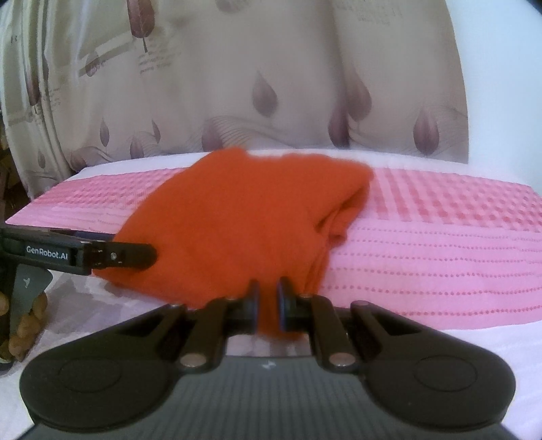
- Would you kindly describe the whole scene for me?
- An orange piece of fabric rests on a pink and white patterned cover, with a pale leaf-patterned fabric surface behind it. A black gripper is at the bottom of the view, and a hand holding another black device is visible on the left.
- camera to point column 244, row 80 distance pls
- 423 mm
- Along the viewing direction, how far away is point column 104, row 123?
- 554 mm
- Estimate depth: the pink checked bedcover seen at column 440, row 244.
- 186 mm
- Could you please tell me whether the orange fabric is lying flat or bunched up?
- Bunched up
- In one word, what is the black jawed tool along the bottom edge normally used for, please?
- Gripping
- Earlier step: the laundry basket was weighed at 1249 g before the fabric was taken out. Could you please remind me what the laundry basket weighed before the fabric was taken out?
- 1249 g
